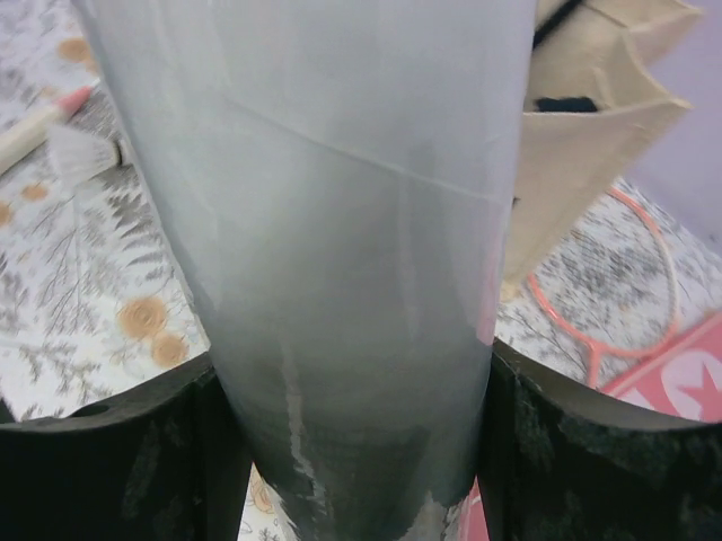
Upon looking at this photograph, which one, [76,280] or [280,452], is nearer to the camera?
[280,452]

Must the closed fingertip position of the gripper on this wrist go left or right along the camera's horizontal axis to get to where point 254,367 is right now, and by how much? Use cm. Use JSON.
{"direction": "left", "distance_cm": 1.8}

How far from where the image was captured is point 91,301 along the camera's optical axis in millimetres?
386

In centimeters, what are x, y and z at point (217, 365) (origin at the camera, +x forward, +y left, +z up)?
(9.0, 3.0, -1.9)

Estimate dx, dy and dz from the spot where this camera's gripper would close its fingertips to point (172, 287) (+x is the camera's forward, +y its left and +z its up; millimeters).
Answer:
(257, 177, 8)

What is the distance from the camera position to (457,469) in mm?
100

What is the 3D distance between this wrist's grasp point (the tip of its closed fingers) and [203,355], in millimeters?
55

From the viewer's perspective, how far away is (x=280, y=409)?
80 mm

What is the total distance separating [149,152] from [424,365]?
2.14 inches

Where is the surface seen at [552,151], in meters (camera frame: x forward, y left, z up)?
(0.275, -0.117, 0.078)

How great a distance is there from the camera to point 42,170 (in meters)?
0.44

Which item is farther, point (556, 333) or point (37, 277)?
point (556, 333)

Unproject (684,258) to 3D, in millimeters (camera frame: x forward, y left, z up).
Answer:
(549, -400, 21)

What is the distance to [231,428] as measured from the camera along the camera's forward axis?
0.358 feet

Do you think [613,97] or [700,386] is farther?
[700,386]

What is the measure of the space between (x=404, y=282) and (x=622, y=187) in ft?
2.08

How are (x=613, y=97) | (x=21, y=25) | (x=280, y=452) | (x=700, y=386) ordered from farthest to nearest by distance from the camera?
(x=21, y=25)
(x=700, y=386)
(x=613, y=97)
(x=280, y=452)

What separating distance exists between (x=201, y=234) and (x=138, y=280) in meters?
0.39

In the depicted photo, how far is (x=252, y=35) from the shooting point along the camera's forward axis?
0.165 feet

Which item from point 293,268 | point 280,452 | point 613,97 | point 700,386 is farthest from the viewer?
point 700,386

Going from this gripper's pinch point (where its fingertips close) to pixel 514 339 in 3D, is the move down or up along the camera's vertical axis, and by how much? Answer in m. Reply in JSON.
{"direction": "down", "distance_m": 0.046}

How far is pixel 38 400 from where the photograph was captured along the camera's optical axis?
0.34 meters

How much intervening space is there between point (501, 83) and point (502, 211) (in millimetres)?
22

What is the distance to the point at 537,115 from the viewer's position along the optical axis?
236mm

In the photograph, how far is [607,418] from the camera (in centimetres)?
6.8

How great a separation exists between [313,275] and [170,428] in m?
0.04
